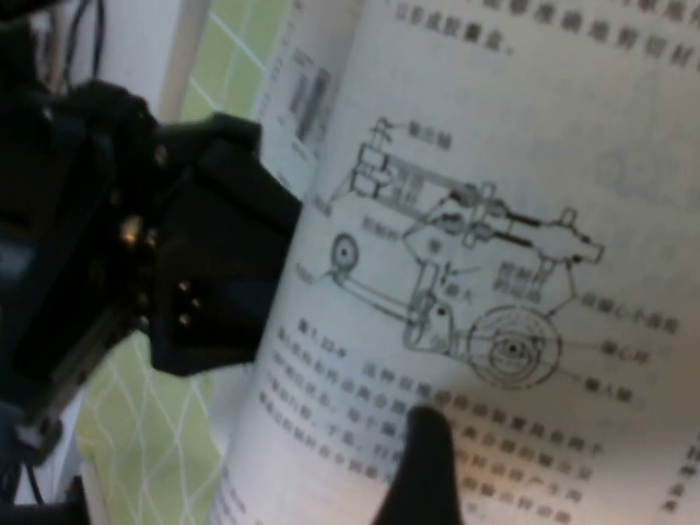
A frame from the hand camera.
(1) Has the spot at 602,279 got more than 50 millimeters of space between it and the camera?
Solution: yep
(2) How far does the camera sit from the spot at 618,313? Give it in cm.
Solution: 10.5 centimeters
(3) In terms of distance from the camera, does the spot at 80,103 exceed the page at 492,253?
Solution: yep
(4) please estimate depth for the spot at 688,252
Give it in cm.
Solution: 10.1 centimeters
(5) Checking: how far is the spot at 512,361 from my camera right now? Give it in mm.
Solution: 111 millimeters
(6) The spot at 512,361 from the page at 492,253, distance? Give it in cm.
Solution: 1.9 centimeters
